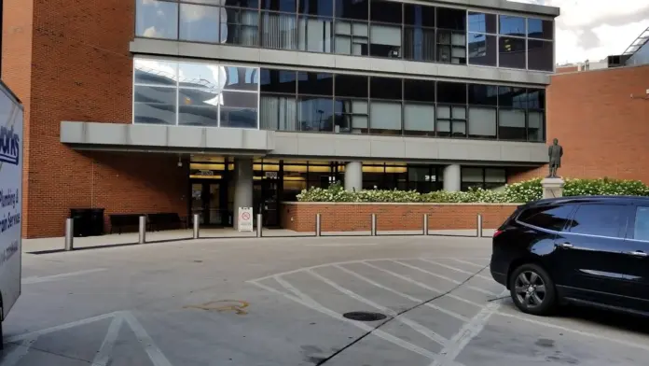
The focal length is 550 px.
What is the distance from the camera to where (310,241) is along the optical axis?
63.3 feet

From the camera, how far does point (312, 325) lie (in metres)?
7.15

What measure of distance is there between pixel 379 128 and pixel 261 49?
22.1ft

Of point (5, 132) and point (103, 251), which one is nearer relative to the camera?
point (5, 132)

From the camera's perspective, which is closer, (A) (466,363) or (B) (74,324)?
(A) (466,363)

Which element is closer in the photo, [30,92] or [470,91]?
[30,92]

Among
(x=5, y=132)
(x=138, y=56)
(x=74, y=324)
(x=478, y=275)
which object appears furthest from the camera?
(x=138, y=56)

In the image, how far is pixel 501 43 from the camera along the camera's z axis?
93.8 ft

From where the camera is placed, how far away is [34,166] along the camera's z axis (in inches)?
739

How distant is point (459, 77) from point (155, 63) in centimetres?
1457

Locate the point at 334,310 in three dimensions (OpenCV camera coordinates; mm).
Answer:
(145, 1880, 8055)

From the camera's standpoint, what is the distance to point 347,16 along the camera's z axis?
1026 inches

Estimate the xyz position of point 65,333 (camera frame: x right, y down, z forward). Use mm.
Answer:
(-3114, 1812, 6562)

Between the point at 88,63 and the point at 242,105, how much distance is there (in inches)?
254

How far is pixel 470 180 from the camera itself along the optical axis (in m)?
28.9

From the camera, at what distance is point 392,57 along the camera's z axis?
26562mm

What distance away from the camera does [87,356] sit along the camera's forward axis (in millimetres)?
5715

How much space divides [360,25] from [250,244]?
13170 millimetres

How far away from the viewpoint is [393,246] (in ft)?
57.4

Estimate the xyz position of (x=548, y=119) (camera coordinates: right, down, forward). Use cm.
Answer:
(1192, -335, 2900)

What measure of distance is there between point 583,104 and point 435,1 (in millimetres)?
9350

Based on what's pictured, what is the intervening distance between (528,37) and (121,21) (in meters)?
20.3

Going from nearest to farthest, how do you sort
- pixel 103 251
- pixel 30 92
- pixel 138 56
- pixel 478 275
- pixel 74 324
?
pixel 74 324 < pixel 478 275 < pixel 103 251 < pixel 30 92 < pixel 138 56
